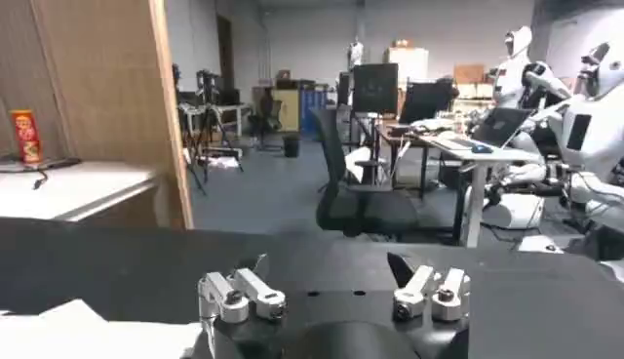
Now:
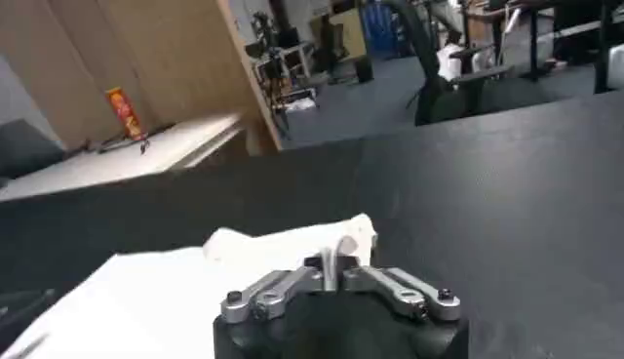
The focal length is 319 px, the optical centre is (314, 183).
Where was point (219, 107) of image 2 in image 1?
[135, 156]
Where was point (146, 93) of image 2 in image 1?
[61, 122]
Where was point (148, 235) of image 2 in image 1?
[18, 290]
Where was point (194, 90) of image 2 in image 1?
[115, 134]
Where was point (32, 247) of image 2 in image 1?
out of view
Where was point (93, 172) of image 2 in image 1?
out of view
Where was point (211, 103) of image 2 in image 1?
[128, 150]
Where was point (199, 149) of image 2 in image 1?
[101, 199]
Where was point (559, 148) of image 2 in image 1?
[364, 280]
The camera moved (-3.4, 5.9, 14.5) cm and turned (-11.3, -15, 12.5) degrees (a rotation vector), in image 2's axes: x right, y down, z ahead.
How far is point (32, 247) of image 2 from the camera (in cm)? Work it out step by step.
In image 1: out of view, so can't triangulate
Depth ≈ 53.4 cm
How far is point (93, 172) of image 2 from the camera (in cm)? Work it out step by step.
In image 1: out of view, so can't triangulate
Depth ≈ 100.7 cm
